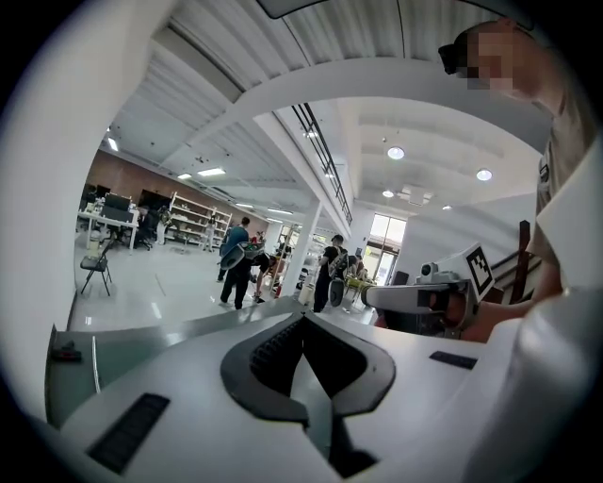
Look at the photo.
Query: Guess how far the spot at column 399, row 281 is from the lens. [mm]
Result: 1492 millimetres.
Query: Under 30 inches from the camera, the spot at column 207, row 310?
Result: No.
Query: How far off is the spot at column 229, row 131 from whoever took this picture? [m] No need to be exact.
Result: 1.80 metres.
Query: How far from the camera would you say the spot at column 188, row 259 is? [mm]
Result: 3718 millimetres.
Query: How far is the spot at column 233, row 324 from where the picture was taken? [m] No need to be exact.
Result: 1.55 metres.
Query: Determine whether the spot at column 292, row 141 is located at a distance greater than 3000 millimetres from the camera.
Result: No.
